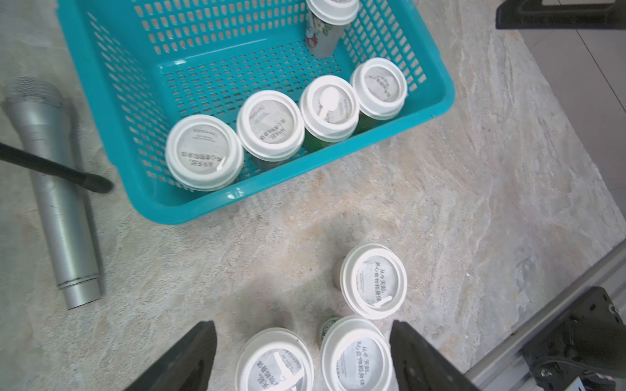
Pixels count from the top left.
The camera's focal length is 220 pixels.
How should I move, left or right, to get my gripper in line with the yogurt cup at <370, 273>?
Right.
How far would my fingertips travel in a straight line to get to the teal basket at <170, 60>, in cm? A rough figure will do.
36 cm.
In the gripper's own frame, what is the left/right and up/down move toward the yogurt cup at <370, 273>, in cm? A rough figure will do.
7 cm to the right and 8 cm down.
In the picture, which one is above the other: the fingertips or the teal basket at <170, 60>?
The teal basket at <170, 60>.
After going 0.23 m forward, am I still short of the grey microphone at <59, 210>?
No.
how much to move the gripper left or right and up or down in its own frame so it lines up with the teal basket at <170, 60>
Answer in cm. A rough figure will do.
18 cm to the left and 12 cm up.
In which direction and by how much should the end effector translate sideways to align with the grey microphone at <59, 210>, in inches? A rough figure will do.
10 in to the left.
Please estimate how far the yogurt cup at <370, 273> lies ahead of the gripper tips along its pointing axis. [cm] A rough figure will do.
11 cm.
